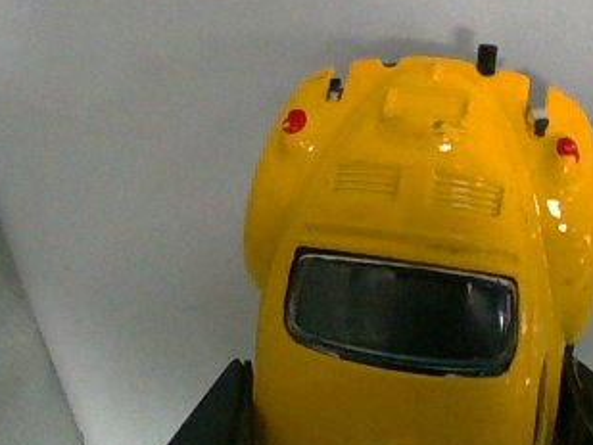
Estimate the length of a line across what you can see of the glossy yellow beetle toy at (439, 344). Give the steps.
Actual size ≈ 3.4 cm
Endpoints: (257, 333), (562, 353)
Size in the image = √((562 − 257)² + (353 − 333)²) = 306 px
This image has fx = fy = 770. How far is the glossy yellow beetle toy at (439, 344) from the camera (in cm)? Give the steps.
Distance from the camera = focal length × actual size / size in the image = 770 × 3.4 / 306 = 8.6 cm
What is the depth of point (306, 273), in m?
0.084
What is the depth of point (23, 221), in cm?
15.2
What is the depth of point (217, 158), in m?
0.126
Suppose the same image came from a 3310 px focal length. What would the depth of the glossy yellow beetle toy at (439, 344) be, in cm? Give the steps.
Distance from the camera = focal length × actual size / size in the image = 3310 × 3.4 / 306 = 36.8 cm
